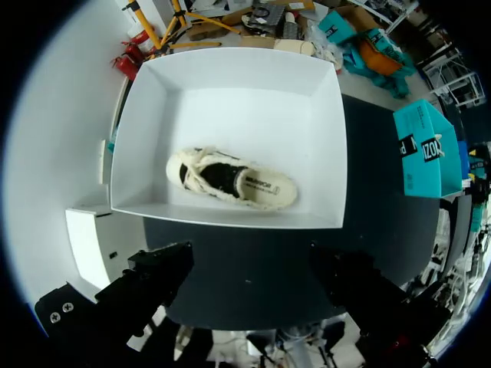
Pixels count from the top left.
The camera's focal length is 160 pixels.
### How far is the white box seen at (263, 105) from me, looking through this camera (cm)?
I'd estimate 34.1 cm.

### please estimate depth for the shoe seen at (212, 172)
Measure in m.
The camera is 0.289 m from the shoe seen at (212, 172).

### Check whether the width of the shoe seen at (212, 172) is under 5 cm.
No.

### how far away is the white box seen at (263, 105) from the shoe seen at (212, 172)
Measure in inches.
About 7.9 in.

